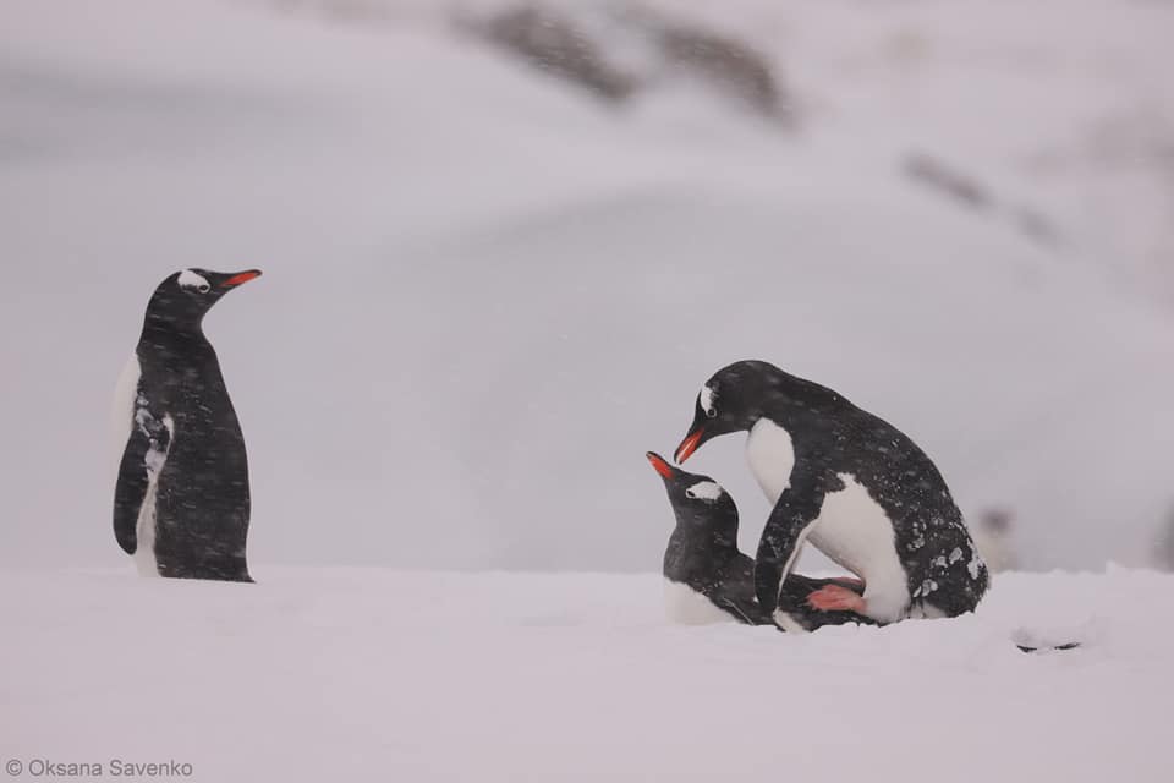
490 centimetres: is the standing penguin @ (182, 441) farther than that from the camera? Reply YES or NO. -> NO
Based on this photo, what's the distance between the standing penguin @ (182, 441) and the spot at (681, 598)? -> 109.2 centimetres
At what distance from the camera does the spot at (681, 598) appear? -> 329.5 centimetres
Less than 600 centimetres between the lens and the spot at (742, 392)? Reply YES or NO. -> YES
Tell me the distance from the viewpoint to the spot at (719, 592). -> 328.2 centimetres
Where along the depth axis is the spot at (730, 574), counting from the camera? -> 329.7 centimetres
